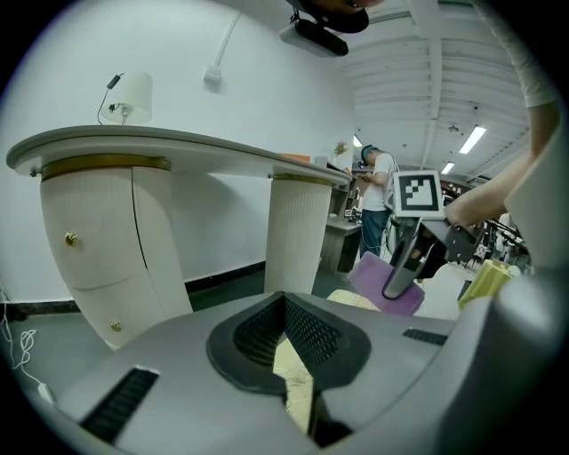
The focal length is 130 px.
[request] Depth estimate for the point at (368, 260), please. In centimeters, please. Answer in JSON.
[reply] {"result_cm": 19.2}
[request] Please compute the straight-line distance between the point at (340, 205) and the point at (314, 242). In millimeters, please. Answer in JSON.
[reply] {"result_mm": 1265}
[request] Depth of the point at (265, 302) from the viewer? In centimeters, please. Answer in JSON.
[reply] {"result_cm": 9.3}
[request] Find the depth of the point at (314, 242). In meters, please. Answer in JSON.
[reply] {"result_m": 0.587}
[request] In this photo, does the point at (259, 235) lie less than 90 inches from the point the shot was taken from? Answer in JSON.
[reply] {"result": true}
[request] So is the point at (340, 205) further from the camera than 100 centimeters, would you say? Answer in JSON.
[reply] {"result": true}
